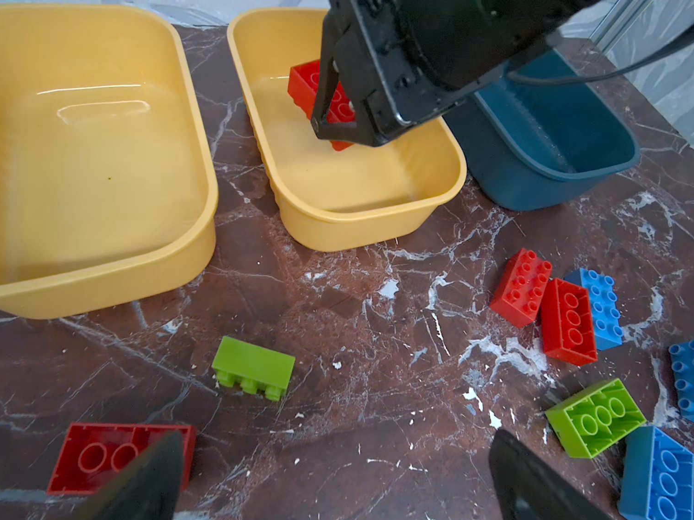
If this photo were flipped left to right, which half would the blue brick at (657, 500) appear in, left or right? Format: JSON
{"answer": "left"}

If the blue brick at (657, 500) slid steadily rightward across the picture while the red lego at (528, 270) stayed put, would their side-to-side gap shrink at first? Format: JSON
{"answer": "no"}

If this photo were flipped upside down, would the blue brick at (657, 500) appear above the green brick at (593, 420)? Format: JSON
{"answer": "yes"}

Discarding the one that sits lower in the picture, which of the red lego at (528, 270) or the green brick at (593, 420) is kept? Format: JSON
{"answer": "the red lego"}

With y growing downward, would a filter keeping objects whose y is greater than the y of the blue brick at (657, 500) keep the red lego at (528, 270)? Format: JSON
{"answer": "no"}

